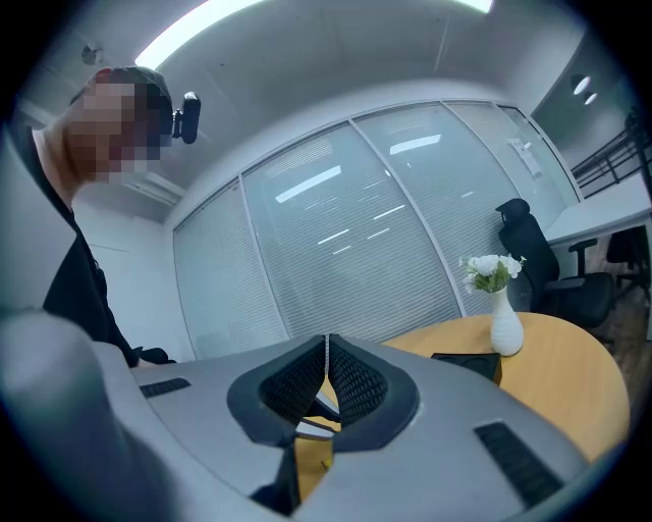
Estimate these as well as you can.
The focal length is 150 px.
- If I drew a straight line from the surface at (371,151) to the surface at (336,298), how long would it be?
- I get 1.095 meters.
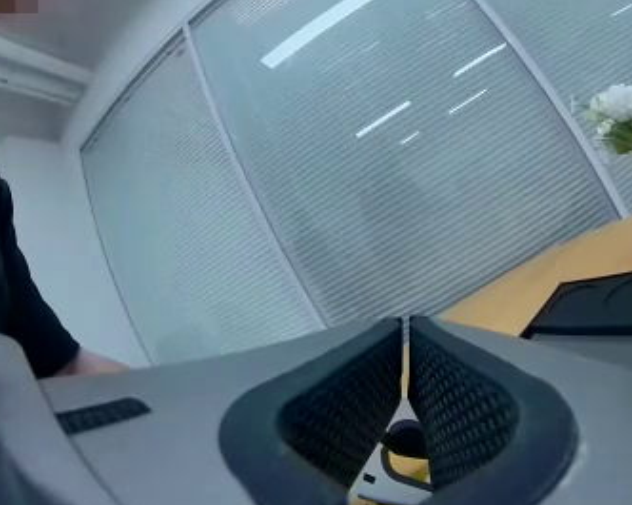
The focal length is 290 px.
- If I drew a straight line from the box @ (613,307) to the surface at (198,349), how long would it be?
- I get 1.515 meters.
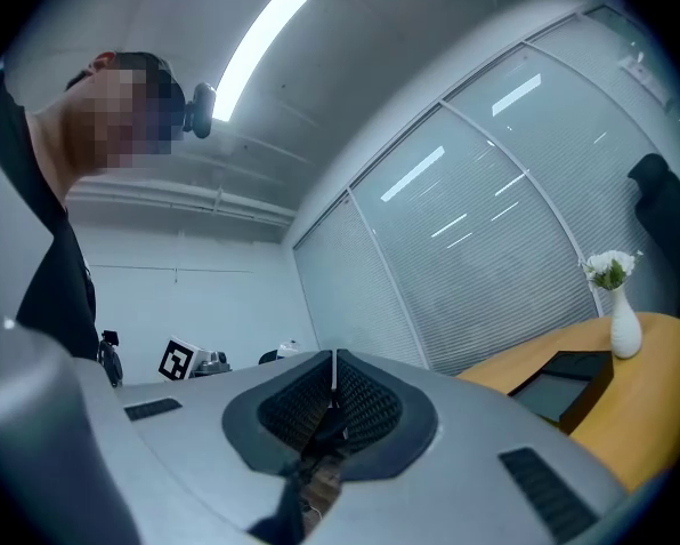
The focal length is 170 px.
- If I drew a straight line from the surface at (258,169) to the surface at (469,222), how long would it be?
- I get 2.486 meters.
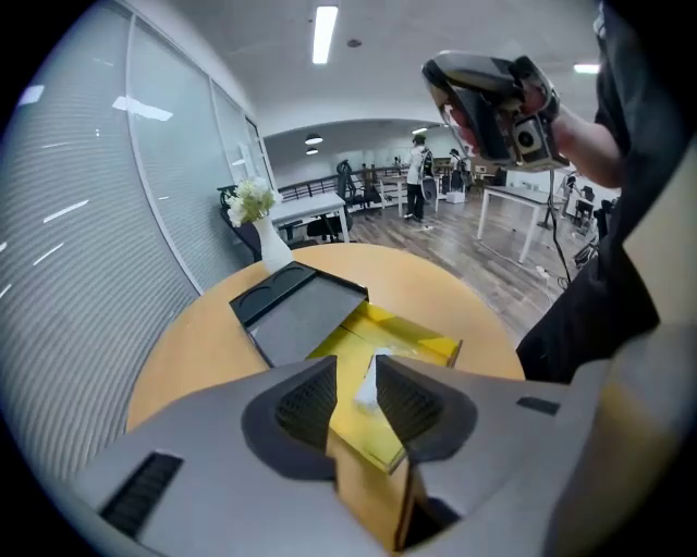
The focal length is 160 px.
- If I drew a straight line from the surface at (439,234) to the lid @ (301,311), how long would it be?
- I get 2.551 meters.
